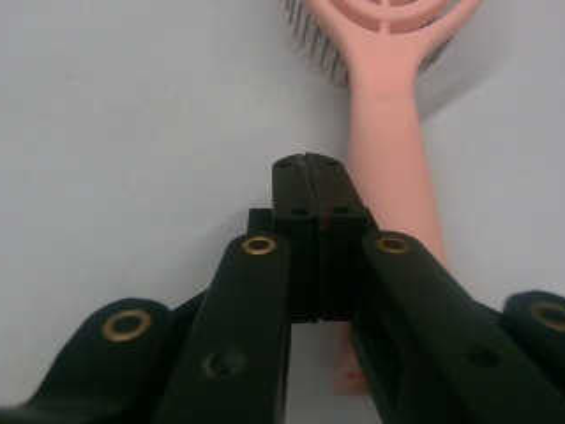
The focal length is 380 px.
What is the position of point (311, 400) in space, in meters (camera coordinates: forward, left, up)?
(0.107, -0.008, -0.053)

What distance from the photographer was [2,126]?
0.519 feet

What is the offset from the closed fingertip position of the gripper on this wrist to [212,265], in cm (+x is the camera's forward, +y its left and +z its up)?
(1.8, 2.8, -2.2)

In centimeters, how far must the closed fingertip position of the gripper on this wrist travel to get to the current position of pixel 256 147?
4.4

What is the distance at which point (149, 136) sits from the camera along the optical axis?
0.494ft

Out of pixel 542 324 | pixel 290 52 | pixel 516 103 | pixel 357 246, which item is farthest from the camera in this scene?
pixel 290 52

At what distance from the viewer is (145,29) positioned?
0.582ft

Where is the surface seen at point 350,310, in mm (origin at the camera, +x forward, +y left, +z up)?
(88, -16, -23)

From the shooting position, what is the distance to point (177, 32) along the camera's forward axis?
0.573ft

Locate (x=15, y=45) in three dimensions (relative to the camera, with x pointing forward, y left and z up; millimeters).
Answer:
(180, 126, 78)

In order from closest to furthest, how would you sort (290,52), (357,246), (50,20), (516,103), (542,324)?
1. (542,324)
2. (357,246)
3. (516,103)
4. (290,52)
5. (50,20)

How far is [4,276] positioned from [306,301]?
0.355ft

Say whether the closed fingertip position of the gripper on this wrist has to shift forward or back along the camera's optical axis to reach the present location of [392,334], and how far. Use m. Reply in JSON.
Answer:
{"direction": "back", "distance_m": 0.042}

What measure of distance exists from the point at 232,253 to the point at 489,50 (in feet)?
0.471

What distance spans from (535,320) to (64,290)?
0.427 feet

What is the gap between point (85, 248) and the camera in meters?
0.132

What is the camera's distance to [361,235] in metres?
0.084

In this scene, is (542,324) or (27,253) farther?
(27,253)

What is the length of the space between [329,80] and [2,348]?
0.148m

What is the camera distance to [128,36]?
0.578 ft

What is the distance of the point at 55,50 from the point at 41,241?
96mm

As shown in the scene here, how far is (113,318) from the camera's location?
0.207ft

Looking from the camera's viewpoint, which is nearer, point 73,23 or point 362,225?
point 362,225

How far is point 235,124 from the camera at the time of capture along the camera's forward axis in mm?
150

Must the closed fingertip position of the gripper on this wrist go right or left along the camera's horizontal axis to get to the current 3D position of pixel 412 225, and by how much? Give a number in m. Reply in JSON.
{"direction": "right", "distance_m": 0.027}

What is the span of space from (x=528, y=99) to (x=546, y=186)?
0.122ft

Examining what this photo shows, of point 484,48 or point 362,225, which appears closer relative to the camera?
point 362,225
